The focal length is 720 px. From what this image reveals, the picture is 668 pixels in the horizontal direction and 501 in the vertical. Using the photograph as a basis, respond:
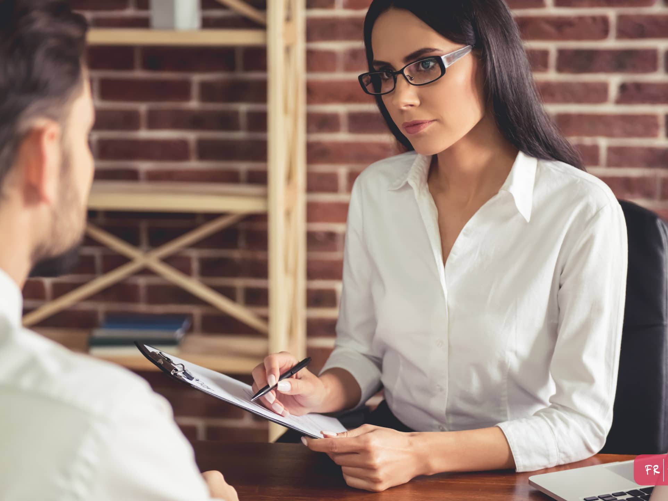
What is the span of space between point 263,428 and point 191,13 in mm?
1222

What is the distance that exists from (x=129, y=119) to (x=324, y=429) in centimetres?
133

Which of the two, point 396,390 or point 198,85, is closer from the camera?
point 396,390

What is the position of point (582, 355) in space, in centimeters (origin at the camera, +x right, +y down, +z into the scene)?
(40, 17, 115)

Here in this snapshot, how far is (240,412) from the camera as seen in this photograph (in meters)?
2.22

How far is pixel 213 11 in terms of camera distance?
6.71 feet

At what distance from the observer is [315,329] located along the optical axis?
2153 millimetres

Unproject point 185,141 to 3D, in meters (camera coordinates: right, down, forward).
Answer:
(-0.43, -0.32, 2.12)

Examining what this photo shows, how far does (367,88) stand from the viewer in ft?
5.05

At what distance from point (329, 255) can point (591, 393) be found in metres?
1.08

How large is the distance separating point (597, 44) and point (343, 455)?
1.42 meters

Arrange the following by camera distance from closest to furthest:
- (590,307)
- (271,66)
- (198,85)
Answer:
(590,307), (271,66), (198,85)

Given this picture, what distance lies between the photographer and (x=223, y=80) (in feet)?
6.80

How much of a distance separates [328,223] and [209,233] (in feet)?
1.16

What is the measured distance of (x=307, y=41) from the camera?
79.8 inches

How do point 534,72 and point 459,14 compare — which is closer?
point 459,14

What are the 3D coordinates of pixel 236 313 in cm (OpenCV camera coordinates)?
(-27, 17, 202)

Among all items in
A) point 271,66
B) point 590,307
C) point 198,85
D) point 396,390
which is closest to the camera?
point 590,307

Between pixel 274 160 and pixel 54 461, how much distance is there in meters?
1.36

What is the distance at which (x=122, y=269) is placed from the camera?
2.05 meters

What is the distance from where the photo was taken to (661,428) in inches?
50.3

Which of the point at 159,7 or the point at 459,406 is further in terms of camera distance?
the point at 159,7

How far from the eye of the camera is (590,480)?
0.95 meters
